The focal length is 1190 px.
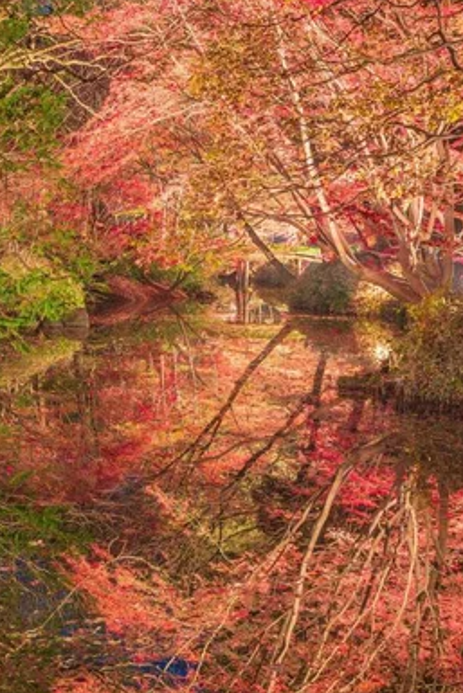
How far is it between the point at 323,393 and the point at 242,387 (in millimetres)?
1371

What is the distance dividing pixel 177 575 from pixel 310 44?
865 cm

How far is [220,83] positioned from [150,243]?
590 centimetres

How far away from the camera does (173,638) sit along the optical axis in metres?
6.90

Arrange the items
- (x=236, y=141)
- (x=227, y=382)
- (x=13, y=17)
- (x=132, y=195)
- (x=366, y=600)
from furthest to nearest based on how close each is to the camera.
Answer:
(x=132, y=195)
(x=227, y=382)
(x=236, y=141)
(x=13, y=17)
(x=366, y=600)

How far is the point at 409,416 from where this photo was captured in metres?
15.3

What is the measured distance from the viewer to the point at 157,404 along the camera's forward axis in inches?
653

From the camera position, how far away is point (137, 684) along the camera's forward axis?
608 cm

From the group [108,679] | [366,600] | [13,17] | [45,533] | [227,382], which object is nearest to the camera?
[108,679]

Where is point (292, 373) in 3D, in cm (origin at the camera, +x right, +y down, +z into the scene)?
(102, 45, 1992)

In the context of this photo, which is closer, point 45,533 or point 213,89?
point 45,533

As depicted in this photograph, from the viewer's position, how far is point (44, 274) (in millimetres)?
14483

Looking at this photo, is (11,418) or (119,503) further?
(11,418)

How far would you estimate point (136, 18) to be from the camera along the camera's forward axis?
60.3ft

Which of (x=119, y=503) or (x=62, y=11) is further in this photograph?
(x=62, y=11)

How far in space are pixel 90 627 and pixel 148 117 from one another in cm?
1338

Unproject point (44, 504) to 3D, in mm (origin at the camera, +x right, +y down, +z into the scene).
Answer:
(-1628, 1378, 10347)

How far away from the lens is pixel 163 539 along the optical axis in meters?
9.33

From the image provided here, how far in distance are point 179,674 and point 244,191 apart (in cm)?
992

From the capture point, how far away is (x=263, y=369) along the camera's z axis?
20.5 meters

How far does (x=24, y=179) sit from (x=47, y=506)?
570cm

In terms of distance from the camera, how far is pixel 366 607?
746 cm

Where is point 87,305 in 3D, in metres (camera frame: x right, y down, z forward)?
(-3.81, -1.10, 31.43)
